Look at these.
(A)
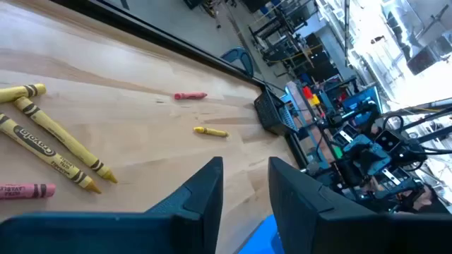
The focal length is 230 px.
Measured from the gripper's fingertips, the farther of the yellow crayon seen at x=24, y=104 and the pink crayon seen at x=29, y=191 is the yellow crayon.
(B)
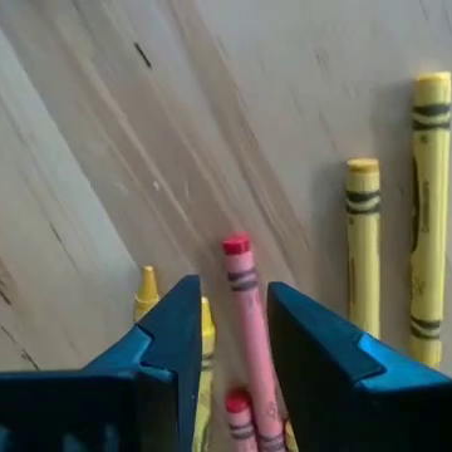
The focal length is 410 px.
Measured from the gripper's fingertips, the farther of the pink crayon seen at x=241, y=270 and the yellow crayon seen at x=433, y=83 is the yellow crayon.
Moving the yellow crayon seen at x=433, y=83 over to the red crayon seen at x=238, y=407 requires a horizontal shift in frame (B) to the left.
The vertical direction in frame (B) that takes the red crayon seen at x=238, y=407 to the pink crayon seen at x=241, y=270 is up.
